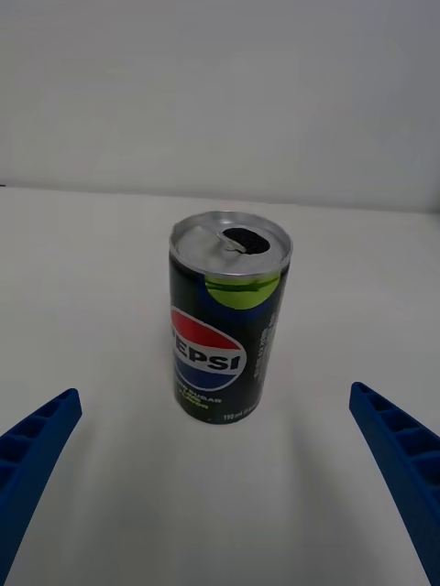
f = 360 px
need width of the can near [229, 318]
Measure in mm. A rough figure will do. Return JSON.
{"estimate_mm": 49}
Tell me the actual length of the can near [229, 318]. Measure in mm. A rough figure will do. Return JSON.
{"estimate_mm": 111}
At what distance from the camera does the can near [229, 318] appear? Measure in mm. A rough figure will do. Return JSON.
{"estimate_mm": 145}
